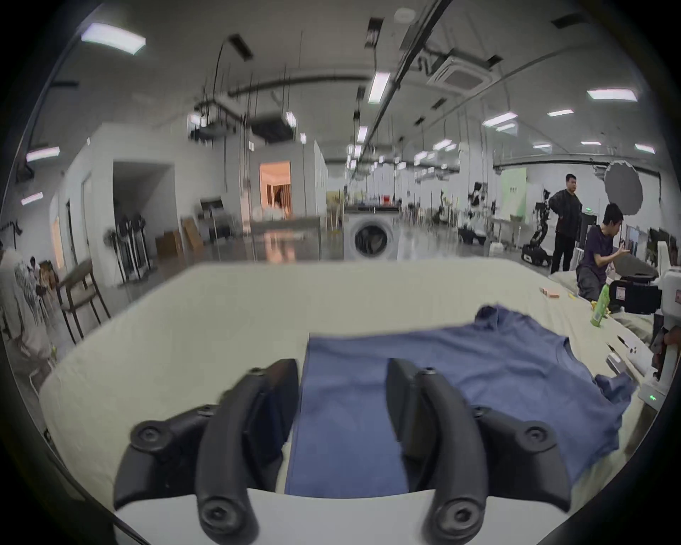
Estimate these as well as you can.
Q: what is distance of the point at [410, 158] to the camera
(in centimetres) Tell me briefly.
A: Along the camera's viewing axis, the point at [410, 158] is 716 centimetres out.
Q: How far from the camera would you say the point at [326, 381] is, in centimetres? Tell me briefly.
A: Relative to the camera, the point at [326, 381] sits at a depth of 34 centimetres.
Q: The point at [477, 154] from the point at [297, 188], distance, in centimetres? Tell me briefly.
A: The distance separating the point at [477, 154] and the point at [297, 188] is roughly 645 centimetres.
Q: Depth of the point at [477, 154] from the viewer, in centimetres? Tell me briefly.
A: The point at [477, 154] lies at roughly 507 centimetres from the camera.
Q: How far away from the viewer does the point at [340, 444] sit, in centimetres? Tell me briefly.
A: The point at [340, 444] sits 22 centimetres from the camera.
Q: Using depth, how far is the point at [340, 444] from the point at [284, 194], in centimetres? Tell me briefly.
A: The real-world distance between the point at [340, 444] and the point at [284, 194] is approximately 725 centimetres.
